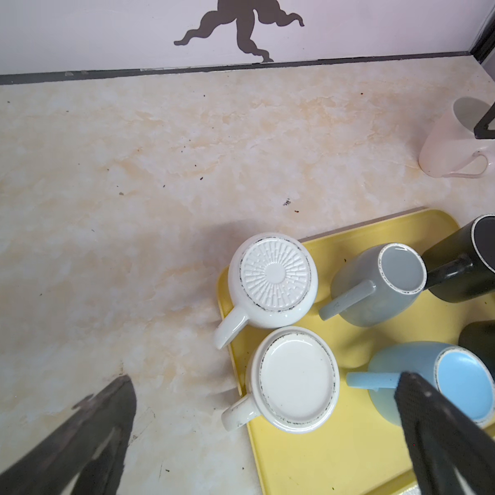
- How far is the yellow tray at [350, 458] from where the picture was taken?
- around 11.7 inches
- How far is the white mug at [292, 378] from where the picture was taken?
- around 9.8 inches
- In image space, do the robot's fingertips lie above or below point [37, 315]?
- below
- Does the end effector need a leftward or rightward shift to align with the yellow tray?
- right
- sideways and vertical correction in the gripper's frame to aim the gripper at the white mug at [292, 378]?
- right 1.0 inches, down 5.1 inches
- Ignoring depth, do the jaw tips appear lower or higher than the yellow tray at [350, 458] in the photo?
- higher
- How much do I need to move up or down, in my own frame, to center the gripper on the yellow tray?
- down 9.6 inches
